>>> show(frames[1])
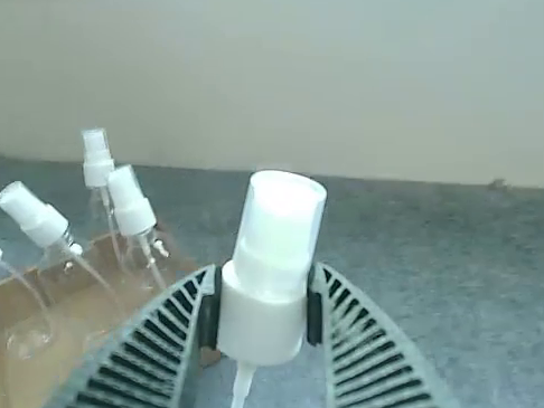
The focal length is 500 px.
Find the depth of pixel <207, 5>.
About 18.9 inches.

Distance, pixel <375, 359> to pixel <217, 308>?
About 1.8 inches.

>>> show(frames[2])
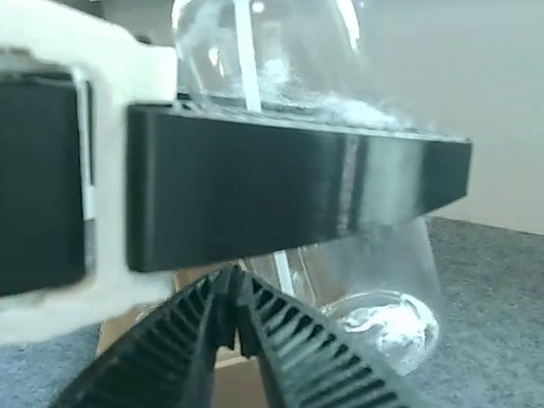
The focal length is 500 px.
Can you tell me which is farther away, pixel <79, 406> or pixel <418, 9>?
Pixel <418, 9>.

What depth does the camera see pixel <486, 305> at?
About 15.8 inches.

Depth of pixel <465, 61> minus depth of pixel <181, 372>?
About 15.0 inches.

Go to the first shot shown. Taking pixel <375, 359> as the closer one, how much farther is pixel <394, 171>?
About 16.5 inches.

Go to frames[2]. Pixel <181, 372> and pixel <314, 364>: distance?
About 1.0 inches.

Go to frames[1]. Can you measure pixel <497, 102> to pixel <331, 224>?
About 7.3 inches.

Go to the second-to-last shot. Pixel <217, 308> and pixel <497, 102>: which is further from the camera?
Pixel <497, 102>.

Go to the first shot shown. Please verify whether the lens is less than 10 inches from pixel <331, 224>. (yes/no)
No.

